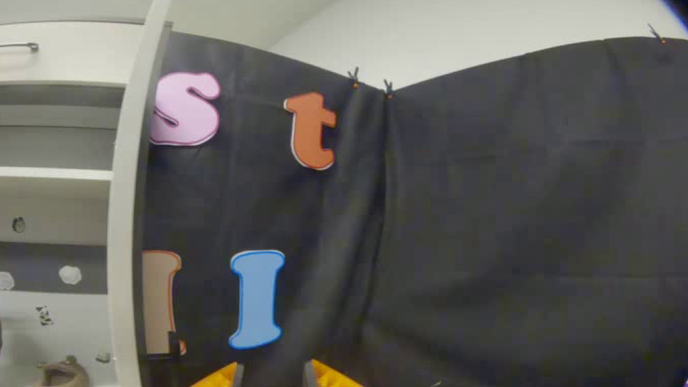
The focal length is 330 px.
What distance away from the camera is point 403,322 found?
88.6 cm

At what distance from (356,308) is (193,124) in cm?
77.5

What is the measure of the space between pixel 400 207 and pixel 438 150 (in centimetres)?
23.6

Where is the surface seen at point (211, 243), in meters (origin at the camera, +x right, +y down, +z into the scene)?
(-0.312, 0.133, 0.716)

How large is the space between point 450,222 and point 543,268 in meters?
0.311

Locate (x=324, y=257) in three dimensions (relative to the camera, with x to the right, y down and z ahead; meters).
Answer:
(-0.053, 0.210, 0.924)

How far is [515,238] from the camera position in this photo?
0.754 meters

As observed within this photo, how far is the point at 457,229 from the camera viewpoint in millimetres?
878

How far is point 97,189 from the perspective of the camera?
43.8 centimetres

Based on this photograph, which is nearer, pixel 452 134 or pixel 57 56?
pixel 57 56

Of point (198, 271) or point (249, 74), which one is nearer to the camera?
point (198, 271)

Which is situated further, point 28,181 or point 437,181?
point 437,181

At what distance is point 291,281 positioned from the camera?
851 mm

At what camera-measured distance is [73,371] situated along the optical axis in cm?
34.2

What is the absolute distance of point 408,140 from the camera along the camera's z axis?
3.567 ft

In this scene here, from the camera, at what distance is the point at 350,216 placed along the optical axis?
3.214 ft

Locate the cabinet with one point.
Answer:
[10, 52]

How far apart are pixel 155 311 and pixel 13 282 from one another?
1.150 feet
